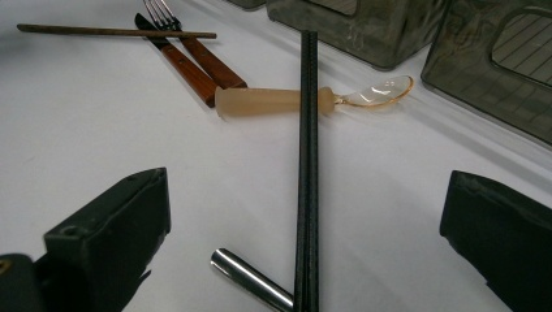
farther item, the translucent plastic spoon at (267, 103) vs the metal spoon handle at (251, 286) - The translucent plastic spoon
lens-to-point at (193, 112) distance - 20.6cm
the point at (396, 130) depth from viewpoint - 17.5cm
the point at (137, 116) depth estimate - 20.9cm
the point at (85, 239) camera depth - 5.1cm
the point at (210, 193) observed depth - 15.9cm
measured depth of the point at (90, 146) - 19.4cm
